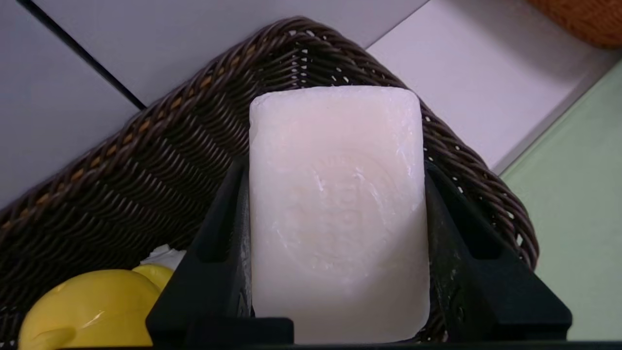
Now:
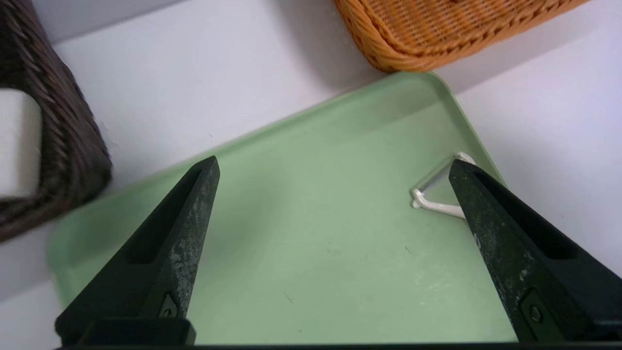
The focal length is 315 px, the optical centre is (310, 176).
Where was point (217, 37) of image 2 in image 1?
[428, 63]
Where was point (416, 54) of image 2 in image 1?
out of view
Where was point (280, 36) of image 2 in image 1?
[488, 45]
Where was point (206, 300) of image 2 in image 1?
hidden
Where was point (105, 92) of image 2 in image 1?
hidden
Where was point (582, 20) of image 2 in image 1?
out of view
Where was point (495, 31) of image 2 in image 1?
out of view
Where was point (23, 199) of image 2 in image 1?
hidden
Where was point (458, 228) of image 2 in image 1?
out of view
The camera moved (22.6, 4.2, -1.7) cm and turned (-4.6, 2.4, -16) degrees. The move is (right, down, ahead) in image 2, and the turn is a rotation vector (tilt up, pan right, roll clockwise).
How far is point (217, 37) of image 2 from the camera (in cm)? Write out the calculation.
Match in image 1: (428, 63)
Lens distortion: small
With the camera's turn undone = (428, 63) rotated by (4.6, -2.4, 16) degrees = (447, 72)
Shift in x = 447 − 217 = 230 px
Pixels from centre = 447 − 310 = 137 px
Depth = (focal length × move right − pixels from centre × move ahead) ÷ shift = (315 × 22.6 − 137 × (-1.7)) ÷ 230 = (7119 − (-232.9)) ÷ 230 = 7351.9 ÷ 230 = 32.0 cm
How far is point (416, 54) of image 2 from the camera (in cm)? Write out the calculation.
Match in image 1: out of view, so can't triangulate
Depth by eye ≈ 22.9 cm
